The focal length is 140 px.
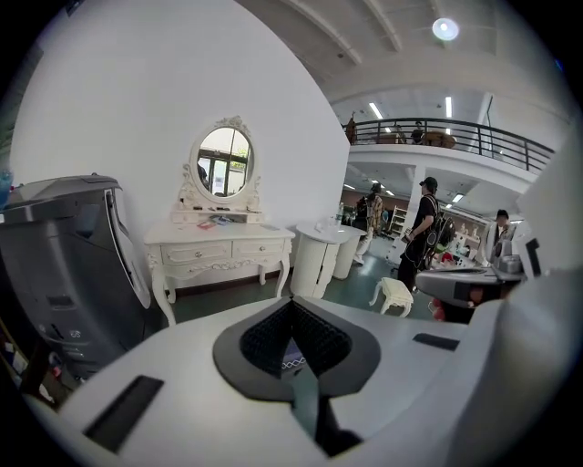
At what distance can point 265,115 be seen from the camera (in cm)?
98.7

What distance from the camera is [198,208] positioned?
2.927 ft

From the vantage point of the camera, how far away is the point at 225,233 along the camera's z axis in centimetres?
82.0

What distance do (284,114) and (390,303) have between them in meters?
2.037

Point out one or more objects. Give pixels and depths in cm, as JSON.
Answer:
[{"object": "dressing table", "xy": [219, 251], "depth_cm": 76.8}]

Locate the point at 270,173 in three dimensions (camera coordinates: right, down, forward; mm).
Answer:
(-187, -541, 1220)

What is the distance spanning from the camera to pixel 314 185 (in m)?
1.647

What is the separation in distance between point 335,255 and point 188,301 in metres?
1.484

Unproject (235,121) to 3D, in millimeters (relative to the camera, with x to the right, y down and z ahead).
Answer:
(-429, -864, 868)

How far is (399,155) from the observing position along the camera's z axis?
253.3 centimetres

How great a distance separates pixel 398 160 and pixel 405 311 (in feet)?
10.919

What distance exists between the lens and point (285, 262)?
44.73 inches

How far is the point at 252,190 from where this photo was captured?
1.171 m

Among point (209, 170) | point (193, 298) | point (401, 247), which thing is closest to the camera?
point (209, 170)

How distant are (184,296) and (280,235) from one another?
1.122m

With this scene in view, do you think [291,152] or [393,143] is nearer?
[291,152]

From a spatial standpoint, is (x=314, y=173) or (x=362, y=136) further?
(x=362, y=136)

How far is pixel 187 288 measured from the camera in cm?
107.2
